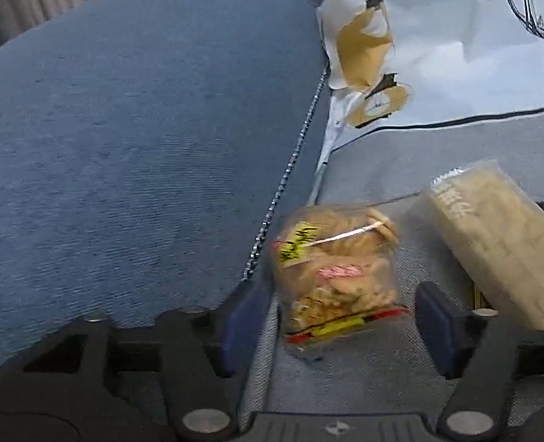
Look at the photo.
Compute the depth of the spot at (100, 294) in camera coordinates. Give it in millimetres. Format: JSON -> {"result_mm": 124}
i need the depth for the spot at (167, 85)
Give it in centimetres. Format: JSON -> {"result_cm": 17.7}
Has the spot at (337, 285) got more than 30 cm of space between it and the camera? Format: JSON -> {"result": false}
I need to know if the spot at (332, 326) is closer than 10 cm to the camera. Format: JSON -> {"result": false}
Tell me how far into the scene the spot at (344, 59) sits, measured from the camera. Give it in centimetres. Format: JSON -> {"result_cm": 40.7}
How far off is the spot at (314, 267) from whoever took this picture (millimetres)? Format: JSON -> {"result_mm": 198}
